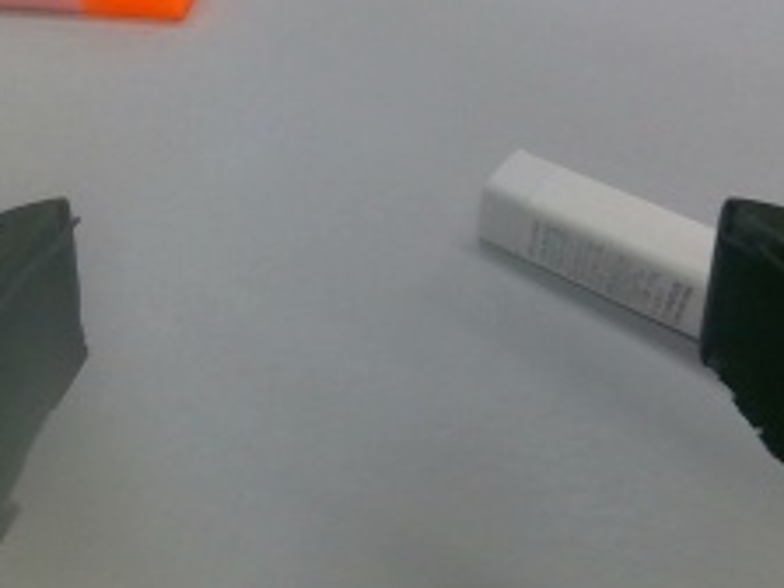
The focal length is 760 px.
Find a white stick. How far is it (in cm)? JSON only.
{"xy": [603, 243], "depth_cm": 17.5}
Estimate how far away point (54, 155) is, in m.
0.23
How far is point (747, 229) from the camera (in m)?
0.09
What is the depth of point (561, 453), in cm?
15.6
